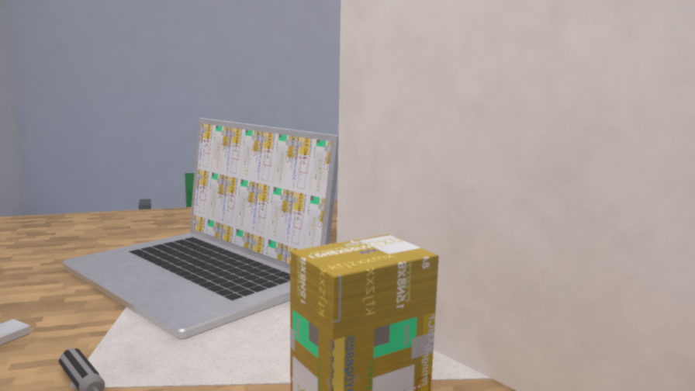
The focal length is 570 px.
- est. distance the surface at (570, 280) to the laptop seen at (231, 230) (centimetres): 55.8
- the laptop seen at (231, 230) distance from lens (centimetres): 89.5
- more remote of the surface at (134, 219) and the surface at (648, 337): surface at (134, 219)
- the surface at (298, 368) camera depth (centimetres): 43.4
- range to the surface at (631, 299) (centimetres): 44.0
